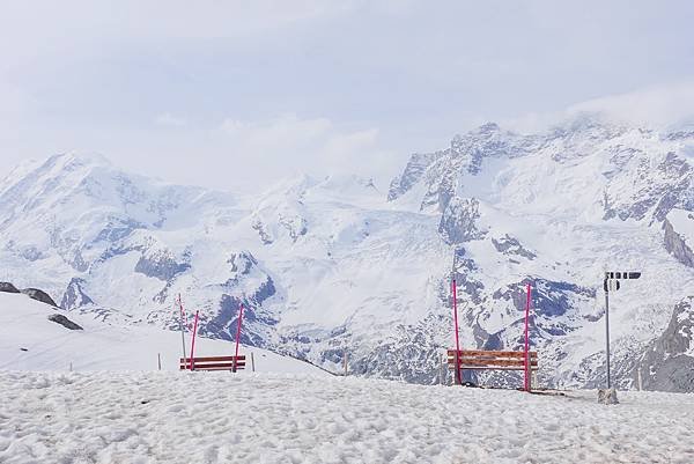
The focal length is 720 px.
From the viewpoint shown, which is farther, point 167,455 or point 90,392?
point 90,392

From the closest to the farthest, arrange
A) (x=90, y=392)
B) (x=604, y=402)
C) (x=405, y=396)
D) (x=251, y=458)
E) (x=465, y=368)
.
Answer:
(x=251, y=458), (x=90, y=392), (x=405, y=396), (x=604, y=402), (x=465, y=368)

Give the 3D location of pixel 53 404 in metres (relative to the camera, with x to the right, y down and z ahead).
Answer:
(-7.13, 4.19, 17.48)

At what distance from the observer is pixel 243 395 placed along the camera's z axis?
19906 mm

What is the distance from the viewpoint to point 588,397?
29781 millimetres

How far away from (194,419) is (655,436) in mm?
11442

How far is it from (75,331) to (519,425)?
53.8m

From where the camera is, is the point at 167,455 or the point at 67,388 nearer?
the point at 167,455

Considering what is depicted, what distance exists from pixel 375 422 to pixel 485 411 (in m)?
4.45

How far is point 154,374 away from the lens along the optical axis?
23719mm

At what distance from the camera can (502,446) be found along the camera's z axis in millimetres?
16672

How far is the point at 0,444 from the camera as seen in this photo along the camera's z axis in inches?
559

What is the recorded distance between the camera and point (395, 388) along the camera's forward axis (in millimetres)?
24516

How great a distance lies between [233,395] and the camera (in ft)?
64.9

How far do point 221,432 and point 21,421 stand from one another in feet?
14.4

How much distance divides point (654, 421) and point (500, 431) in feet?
19.2

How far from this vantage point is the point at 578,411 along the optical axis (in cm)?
2231

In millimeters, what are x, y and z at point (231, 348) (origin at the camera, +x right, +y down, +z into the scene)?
(-12319, 12505, 76938)

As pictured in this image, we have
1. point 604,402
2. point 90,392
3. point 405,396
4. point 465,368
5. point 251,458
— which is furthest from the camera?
point 465,368

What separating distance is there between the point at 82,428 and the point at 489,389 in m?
16.7

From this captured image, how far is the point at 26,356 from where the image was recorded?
5178cm

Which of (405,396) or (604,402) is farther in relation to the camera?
(604,402)

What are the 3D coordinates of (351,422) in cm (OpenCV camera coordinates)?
(10, 468, 1762)
